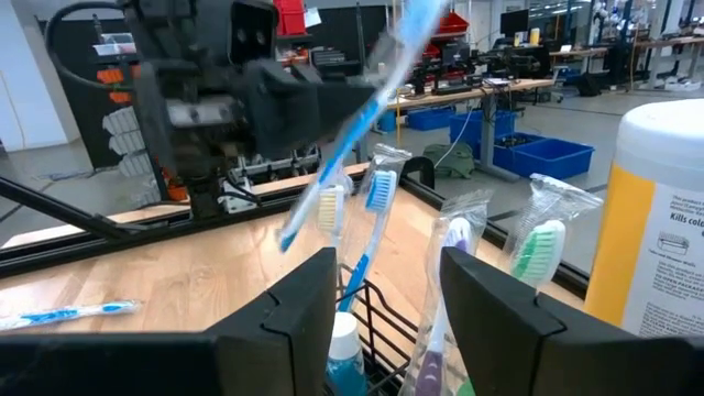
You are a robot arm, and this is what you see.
To put a marker next to the blue bottle located at [345, 361] on the side farthest from the white-and-yellow canister located at [646, 282], should it go on the right or left of the blue bottle located at [345, 361] in the photo?
left
If this photo were flipped horizontally, which side of the blue bottle located at [345, 361] would the white-and-yellow canister located at [646, 282] appear on, left or right?
left
In pixel coordinates with the origin at the top-left and y increasing downward, which has the larger y value: the white-and-yellow canister located at [646, 282] or the blue bottle located at [345, 361]?
the blue bottle
